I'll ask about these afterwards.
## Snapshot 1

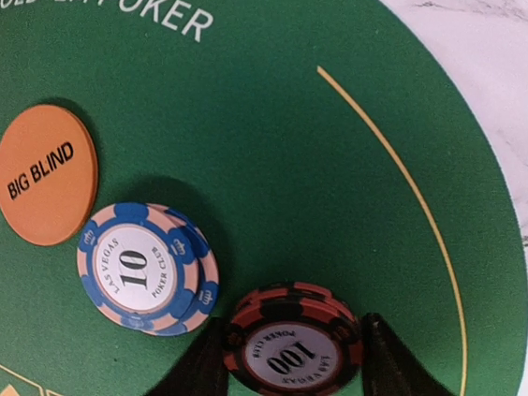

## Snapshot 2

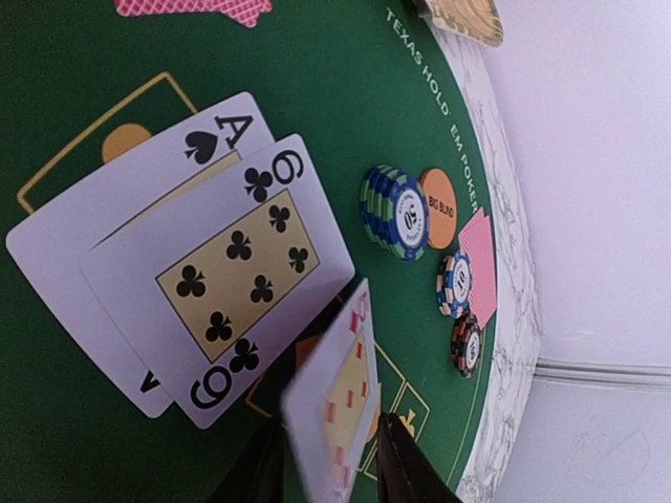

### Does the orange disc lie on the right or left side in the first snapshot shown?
left

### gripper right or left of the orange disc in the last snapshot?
left

